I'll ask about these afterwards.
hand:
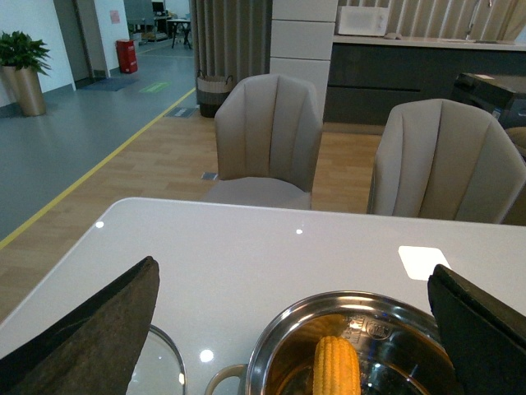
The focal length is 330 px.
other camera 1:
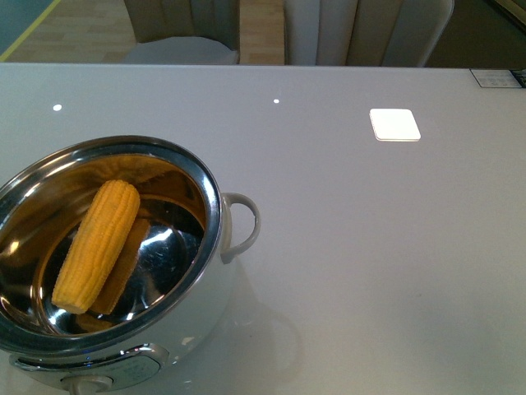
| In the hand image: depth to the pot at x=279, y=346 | 330 mm. |
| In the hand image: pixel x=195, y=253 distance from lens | 655 mm. |
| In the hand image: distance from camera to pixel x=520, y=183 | 998 mm. |
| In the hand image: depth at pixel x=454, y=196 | 1173 mm. |
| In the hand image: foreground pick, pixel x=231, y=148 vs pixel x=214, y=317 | Pixel x=214, y=317. |
